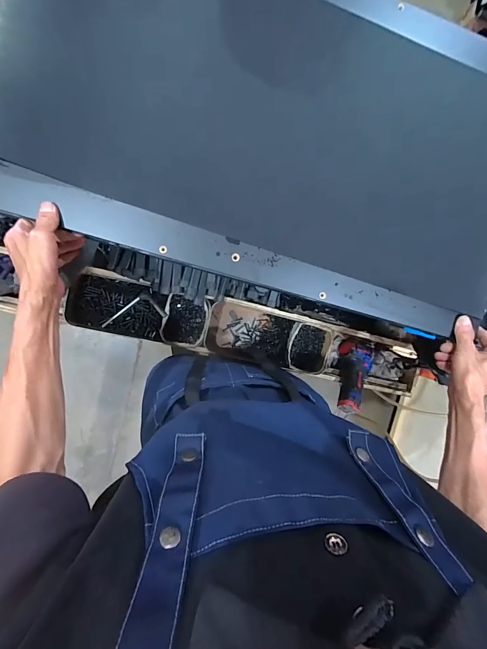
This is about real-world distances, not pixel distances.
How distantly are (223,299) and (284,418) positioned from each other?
1.439ft

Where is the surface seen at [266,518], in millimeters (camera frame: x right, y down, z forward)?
(17, 141, 240)

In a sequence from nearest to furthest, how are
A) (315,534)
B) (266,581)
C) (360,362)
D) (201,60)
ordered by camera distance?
(266,581)
(315,534)
(201,60)
(360,362)

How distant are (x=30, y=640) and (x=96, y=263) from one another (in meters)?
0.727

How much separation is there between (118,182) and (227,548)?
65.4cm

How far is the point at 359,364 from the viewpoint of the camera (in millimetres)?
881

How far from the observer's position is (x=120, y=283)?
2.567ft

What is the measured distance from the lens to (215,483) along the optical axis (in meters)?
0.278

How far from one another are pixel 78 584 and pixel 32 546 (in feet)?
0.184

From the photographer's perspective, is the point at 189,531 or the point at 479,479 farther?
the point at 479,479

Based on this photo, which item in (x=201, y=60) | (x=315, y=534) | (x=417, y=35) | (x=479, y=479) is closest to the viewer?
(x=315, y=534)

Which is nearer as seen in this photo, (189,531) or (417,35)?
(189,531)

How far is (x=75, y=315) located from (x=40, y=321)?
0.371 m

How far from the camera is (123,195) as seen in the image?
66.5 cm

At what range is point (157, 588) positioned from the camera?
19.8 centimetres

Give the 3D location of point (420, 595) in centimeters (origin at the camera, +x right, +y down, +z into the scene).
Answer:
(11.0, 16.9, 20.6)

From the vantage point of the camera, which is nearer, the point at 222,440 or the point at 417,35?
the point at 222,440

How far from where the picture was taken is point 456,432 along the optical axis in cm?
49.8

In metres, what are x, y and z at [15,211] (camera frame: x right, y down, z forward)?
(-0.322, -0.159, 0.469)

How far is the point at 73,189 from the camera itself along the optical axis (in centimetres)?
47.6

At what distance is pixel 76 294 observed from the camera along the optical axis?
755 millimetres

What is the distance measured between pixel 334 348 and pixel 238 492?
71.6 cm

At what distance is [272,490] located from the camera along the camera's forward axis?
0.868ft
